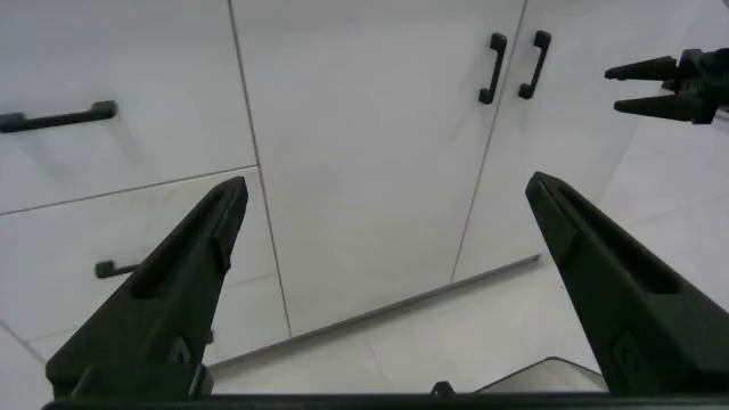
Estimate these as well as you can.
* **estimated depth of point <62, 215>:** 45 cm.
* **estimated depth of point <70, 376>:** 6 cm.
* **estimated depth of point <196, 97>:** 43 cm.
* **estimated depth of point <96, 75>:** 38 cm.
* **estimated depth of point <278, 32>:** 42 cm.
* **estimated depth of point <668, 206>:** 131 cm.
